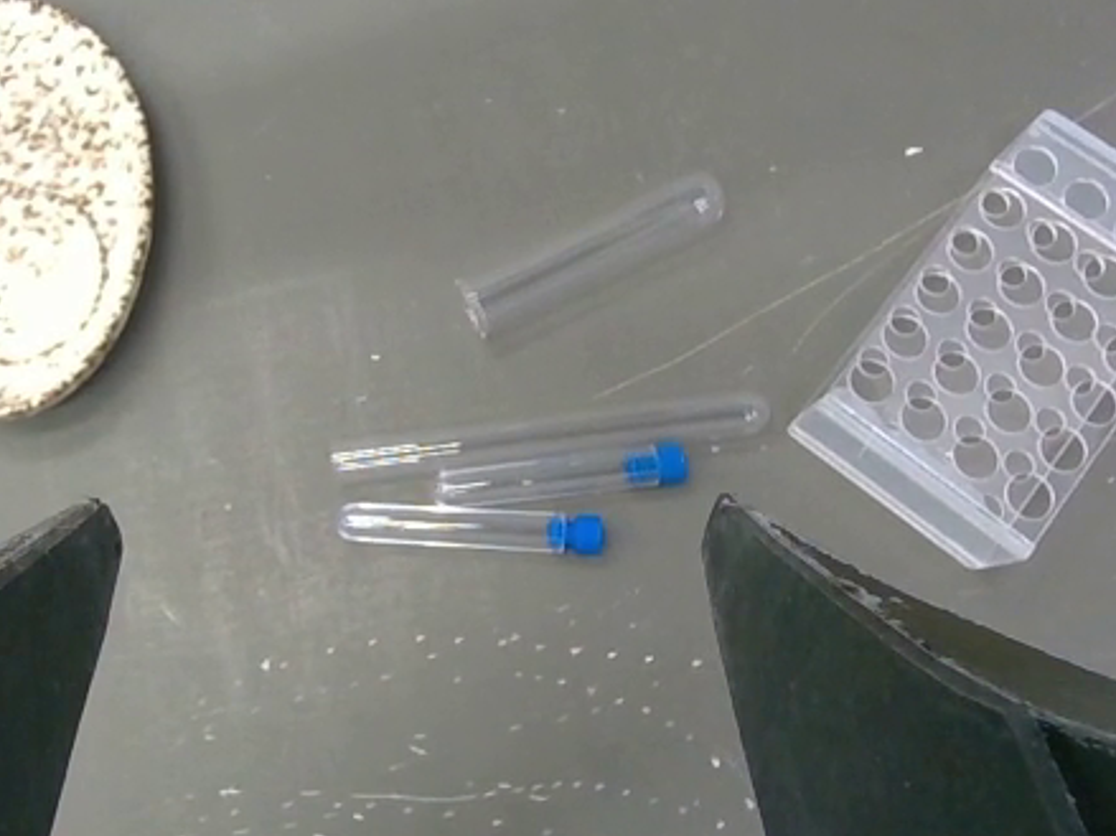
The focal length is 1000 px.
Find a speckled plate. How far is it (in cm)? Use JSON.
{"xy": [3, 174], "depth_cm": 37.4}
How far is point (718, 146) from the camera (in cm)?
36.8
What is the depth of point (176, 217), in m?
0.372
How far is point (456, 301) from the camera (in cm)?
35.8
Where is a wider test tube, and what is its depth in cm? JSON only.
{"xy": [674, 214], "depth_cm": 36.2}
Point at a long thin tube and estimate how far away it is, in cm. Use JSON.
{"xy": [715, 418], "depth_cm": 34.3}
